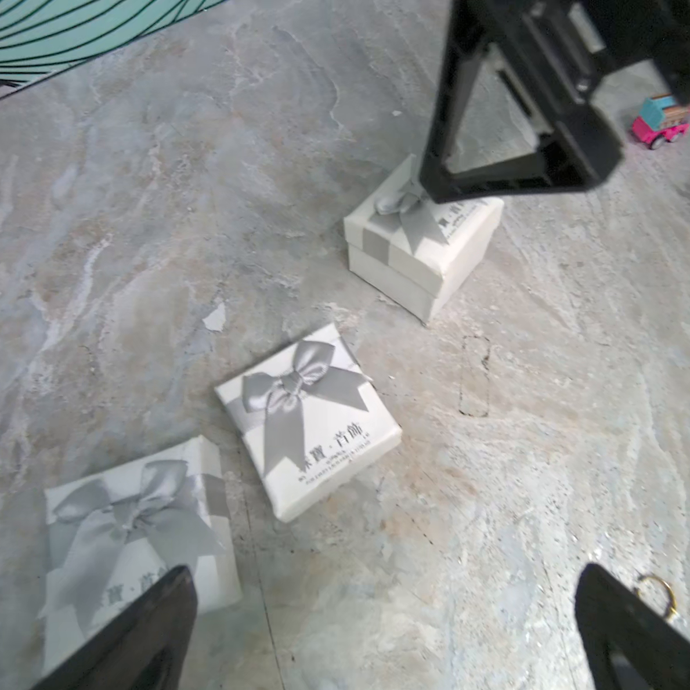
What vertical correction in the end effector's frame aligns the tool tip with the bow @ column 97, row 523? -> 53 mm down
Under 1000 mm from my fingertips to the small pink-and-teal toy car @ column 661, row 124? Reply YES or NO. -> YES
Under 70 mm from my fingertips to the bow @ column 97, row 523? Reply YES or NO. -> NO
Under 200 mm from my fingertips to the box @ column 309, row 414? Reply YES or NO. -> YES
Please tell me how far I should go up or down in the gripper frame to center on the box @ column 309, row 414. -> 31 mm down
